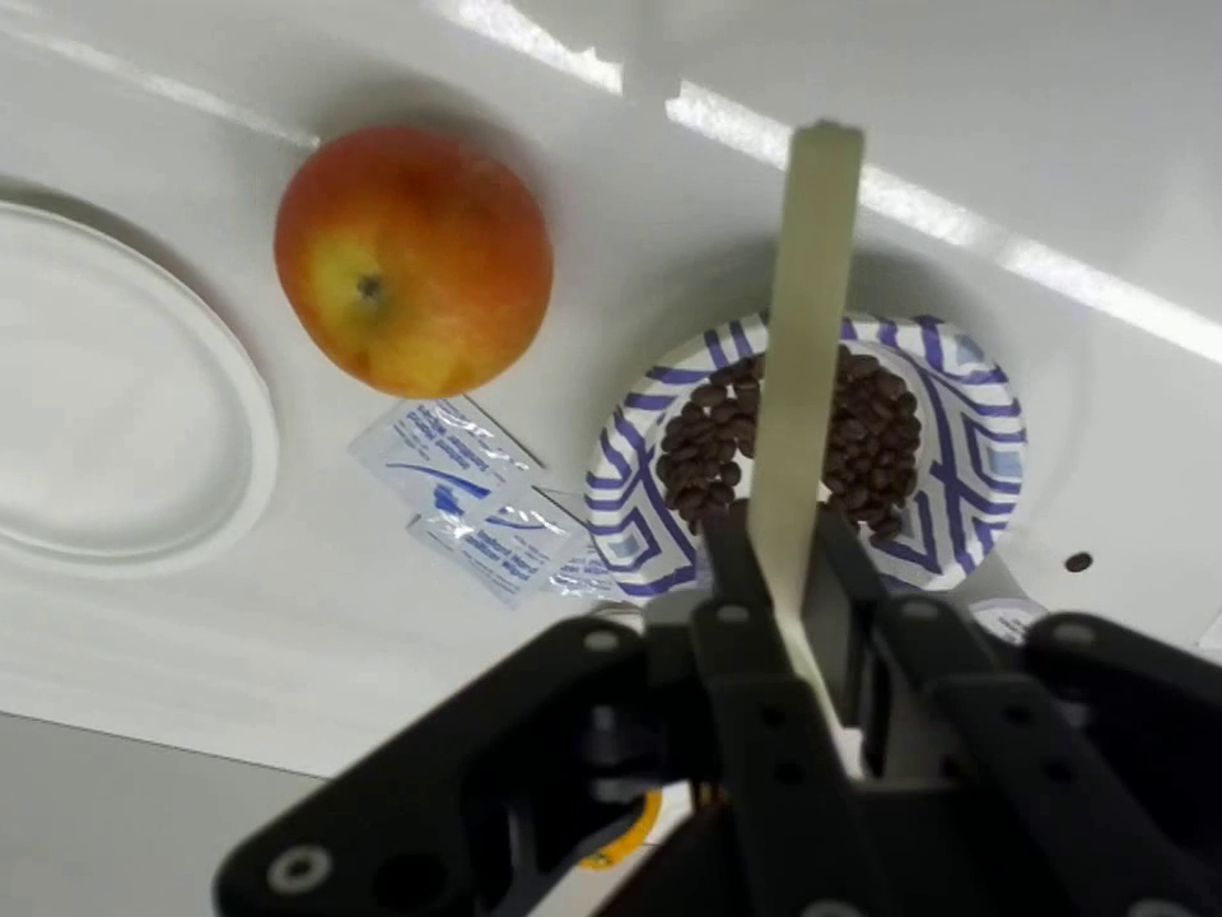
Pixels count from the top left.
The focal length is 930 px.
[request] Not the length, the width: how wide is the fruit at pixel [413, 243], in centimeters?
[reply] 7.6cm
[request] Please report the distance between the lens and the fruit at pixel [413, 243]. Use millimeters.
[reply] 237mm
